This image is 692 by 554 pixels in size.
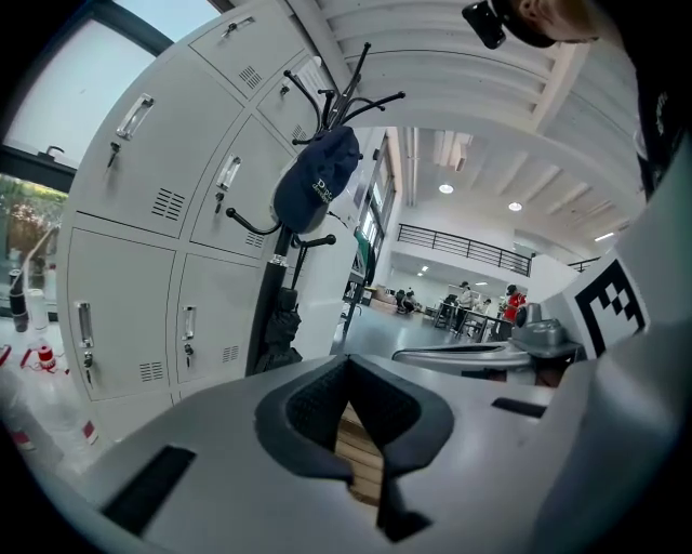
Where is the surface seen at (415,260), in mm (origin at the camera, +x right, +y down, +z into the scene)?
(2535, -613, 5672)

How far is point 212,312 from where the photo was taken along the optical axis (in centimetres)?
41.8

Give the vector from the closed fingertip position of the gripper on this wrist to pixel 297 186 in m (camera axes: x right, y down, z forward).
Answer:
(-0.107, -0.240, 0.194)

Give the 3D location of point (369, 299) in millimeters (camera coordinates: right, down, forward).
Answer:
(689, 667, 4827)

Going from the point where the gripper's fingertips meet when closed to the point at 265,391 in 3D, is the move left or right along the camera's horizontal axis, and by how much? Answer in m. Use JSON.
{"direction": "left", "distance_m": 0.045}

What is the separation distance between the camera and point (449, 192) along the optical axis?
15.444 feet

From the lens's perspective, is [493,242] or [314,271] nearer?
[314,271]

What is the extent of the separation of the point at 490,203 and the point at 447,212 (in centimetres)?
165.7

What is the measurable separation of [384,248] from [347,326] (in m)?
3.90

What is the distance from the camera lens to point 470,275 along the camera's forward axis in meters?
5.17

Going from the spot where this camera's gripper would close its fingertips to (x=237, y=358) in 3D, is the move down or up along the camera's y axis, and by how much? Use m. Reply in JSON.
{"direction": "down", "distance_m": 0.269}

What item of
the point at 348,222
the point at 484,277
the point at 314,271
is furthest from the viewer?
the point at 484,277

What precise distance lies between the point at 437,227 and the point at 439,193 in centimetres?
132.3

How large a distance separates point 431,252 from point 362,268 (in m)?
4.31

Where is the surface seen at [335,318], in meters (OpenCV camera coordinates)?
(-0.081, 0.322, 1.231)

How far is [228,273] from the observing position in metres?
0.45

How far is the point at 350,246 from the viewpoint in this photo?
1175 millimetres

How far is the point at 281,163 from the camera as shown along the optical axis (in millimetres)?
502

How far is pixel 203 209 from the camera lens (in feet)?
1.08

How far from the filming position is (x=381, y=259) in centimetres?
540.1

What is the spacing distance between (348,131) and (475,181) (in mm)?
6514

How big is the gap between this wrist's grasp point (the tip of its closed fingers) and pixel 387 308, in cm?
487.1

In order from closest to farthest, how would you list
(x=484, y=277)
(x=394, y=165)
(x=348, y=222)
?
(x=348, y=222)
(x=394, y=165)
(x=484, y=277)

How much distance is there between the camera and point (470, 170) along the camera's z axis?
12.013 feet

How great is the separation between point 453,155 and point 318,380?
5760mm

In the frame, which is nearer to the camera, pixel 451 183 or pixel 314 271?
pixel 314 271

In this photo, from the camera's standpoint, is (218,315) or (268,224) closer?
(218,315)
